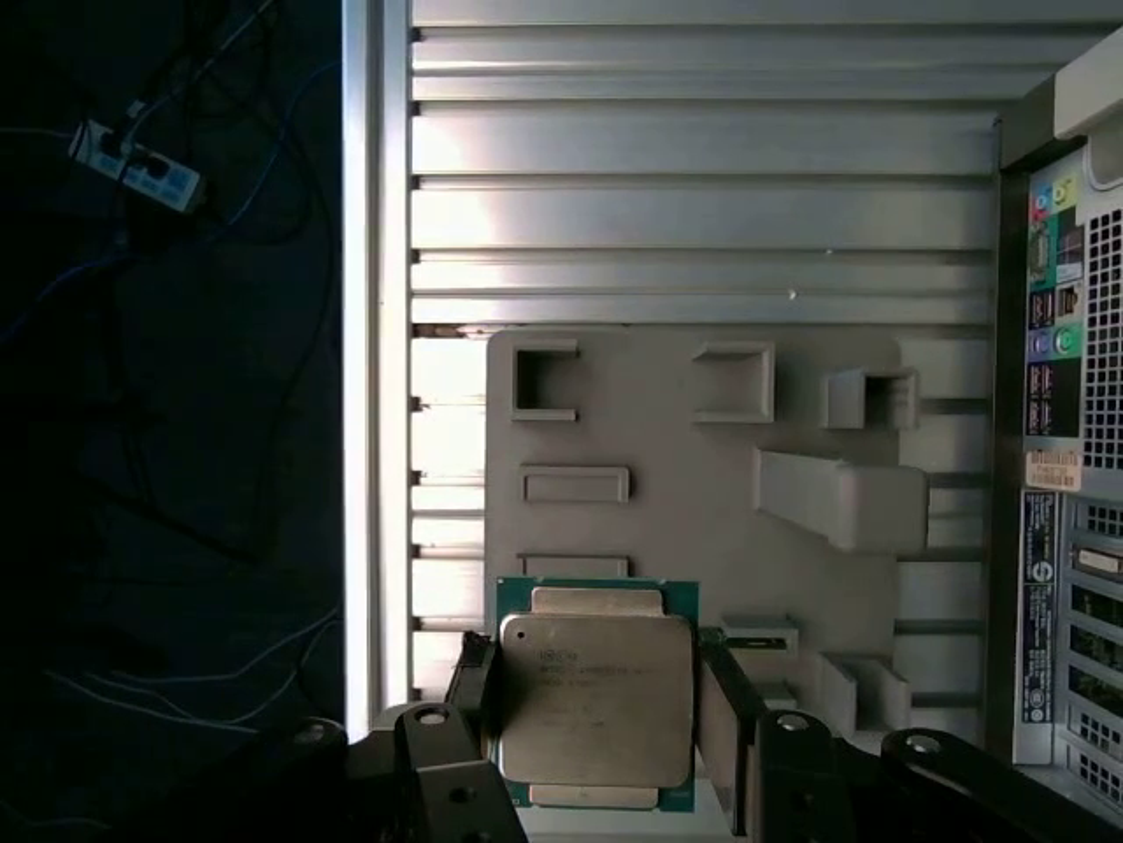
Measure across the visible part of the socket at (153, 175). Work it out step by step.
Physical size ≈ 24.9 cm
Opposite edges: (77, 137), (200, 199)
Apparent size = √((200 − 77)² + (199 − 137)²) = 138 px
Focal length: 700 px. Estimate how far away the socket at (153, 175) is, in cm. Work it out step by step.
Distance from the camera = focal length × physical size ÷ apparent size = 700 × 24.9 ÷ 138 = 126.3 cm
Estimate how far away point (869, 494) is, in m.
0.226
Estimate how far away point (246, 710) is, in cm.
124.5
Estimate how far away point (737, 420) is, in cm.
32.7
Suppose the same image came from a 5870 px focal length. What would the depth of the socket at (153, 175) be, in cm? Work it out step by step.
Distance from the camera = focal length × physical size ÷ apparent size = 5870 × 24.9 ÷ 138 = 1059.2 cm
